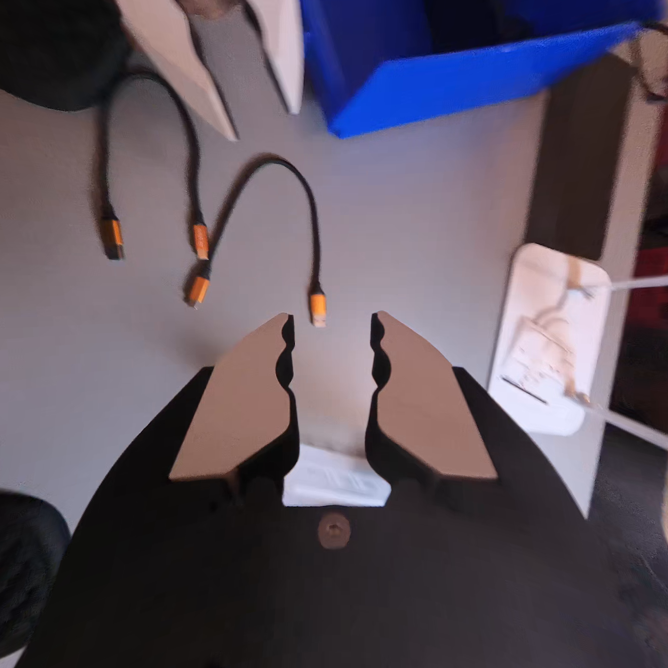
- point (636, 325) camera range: 138.1 centimetres
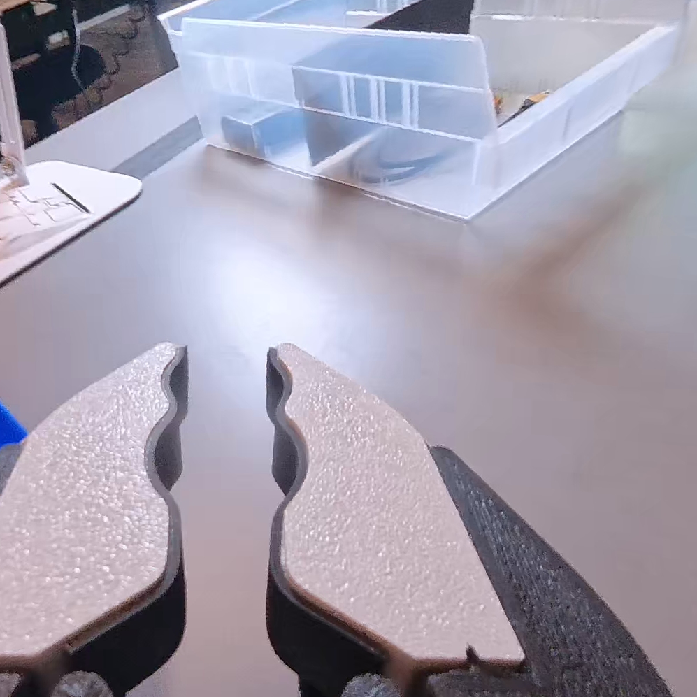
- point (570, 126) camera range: 38.7 centimetres
